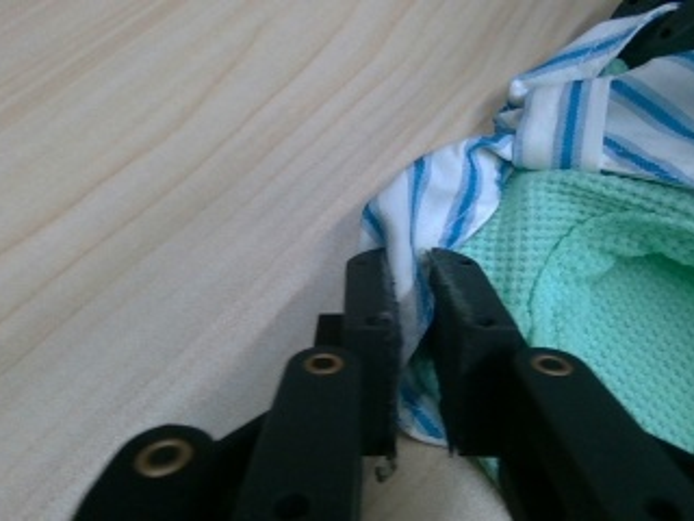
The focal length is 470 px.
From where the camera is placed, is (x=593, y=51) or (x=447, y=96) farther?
(x=447, y=96)

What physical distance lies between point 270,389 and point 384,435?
4.2 cm

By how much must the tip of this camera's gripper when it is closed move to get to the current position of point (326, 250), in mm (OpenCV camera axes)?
(-20, -10, 10)

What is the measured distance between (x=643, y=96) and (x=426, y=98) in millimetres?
65

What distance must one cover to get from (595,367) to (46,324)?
123 millimetres

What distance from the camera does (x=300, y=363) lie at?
6.9 cm

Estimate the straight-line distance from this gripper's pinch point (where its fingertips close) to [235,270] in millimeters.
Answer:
43

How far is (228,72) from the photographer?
147 millimetres

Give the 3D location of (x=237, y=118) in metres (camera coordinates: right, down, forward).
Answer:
(-0.032, -0.042, 0.140)

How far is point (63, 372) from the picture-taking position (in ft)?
0.354

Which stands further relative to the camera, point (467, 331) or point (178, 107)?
point (178, 107)

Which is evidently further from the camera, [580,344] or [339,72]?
[339,72]

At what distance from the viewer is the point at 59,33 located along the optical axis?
0.495ft

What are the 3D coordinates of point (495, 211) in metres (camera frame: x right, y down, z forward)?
(0.035, -0.011, 0.108)

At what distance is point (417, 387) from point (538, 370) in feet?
0.095

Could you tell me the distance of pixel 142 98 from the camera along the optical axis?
5.57 inches

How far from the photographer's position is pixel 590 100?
3.73 inches

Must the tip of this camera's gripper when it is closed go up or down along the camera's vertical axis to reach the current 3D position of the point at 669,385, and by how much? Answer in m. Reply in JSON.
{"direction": "down", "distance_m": 0.018}

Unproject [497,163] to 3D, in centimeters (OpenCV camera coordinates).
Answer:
(3.5, -2.3, 10.9)

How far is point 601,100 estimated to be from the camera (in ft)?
0.308

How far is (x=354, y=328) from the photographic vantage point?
7.4 centimetres

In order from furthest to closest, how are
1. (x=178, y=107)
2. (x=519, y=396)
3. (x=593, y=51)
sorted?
(x=178, y=107) > (x=593, y=51) > (x=519, y=396)

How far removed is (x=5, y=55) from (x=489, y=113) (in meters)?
0.149

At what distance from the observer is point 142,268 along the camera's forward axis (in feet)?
0.391

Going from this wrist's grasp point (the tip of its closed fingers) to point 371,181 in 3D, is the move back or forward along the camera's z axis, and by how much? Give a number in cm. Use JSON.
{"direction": "forward", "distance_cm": 2.0}

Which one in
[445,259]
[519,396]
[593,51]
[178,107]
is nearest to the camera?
[519,396]

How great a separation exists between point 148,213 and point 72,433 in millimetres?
55
